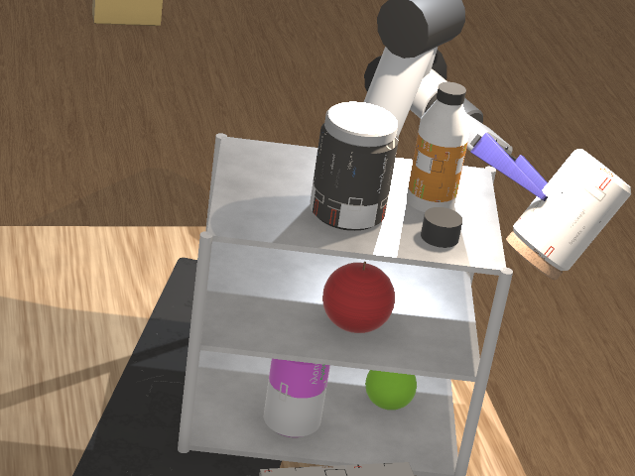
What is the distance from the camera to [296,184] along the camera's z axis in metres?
1.722

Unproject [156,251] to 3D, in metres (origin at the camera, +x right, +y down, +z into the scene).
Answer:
(-0.217, 0.018, 2.102)

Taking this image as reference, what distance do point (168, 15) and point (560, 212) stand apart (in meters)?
2.618

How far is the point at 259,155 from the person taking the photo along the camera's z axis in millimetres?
1770

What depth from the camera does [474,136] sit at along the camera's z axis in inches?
77.51

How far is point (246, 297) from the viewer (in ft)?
5.814

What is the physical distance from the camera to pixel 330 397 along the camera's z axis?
186.4 centimetres

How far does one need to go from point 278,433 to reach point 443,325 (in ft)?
0.743

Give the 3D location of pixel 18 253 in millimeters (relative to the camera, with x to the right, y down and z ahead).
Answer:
(-394, 20, 2055)

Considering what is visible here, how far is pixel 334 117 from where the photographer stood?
1615mm

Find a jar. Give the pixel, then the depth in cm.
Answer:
(354, 166), 160.6 cm

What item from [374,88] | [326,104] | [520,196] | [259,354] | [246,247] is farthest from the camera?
[326,104]

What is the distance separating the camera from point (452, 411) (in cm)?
187.2

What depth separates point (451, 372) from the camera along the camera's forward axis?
66.88 inches

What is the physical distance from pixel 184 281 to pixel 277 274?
26.2 centimetres

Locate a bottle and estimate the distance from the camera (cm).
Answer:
(440,151), 166.6 cm

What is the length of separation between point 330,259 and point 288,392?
193mm

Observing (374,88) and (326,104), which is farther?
(326,104)
